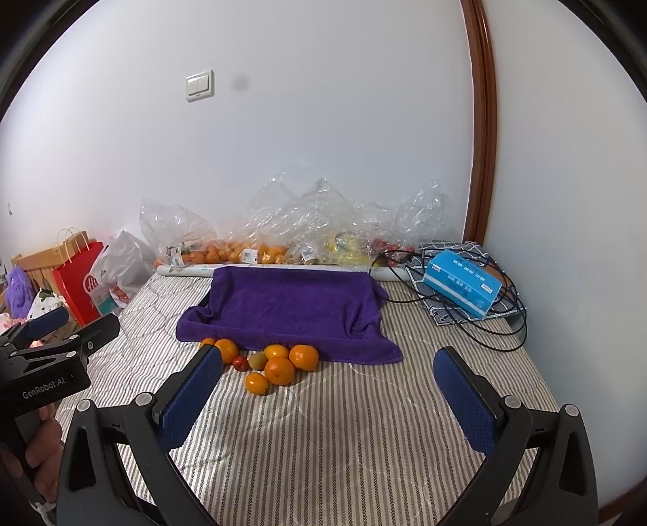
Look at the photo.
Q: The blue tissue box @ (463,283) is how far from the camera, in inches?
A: About 17 inches
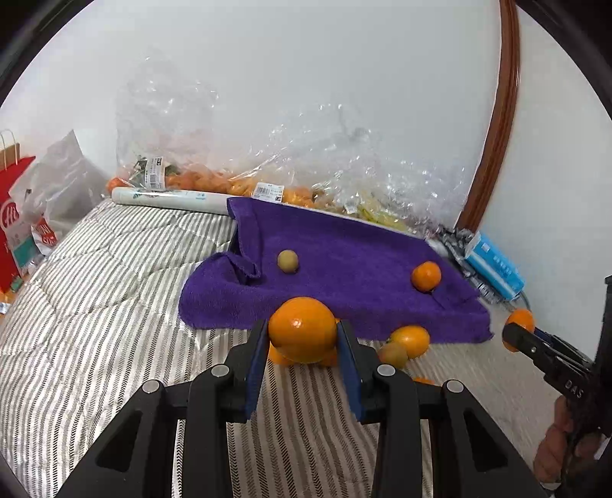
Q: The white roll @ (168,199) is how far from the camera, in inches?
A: About 13 inches
